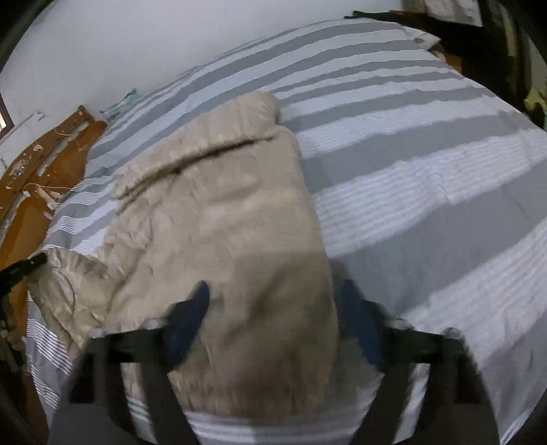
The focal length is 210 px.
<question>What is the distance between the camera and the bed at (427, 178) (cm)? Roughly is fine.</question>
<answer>21 centimetres</answer>
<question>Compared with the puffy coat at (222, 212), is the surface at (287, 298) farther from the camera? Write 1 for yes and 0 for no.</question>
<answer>0</answer>
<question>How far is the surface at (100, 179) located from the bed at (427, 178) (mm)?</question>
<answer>1394 millimetres</answer>
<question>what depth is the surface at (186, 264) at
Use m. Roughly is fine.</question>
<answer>0.21 metres</answer>
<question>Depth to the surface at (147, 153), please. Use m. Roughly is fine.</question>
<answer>0.43 metres</answer>
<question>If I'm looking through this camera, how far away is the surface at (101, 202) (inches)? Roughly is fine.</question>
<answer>26 inches</answer>
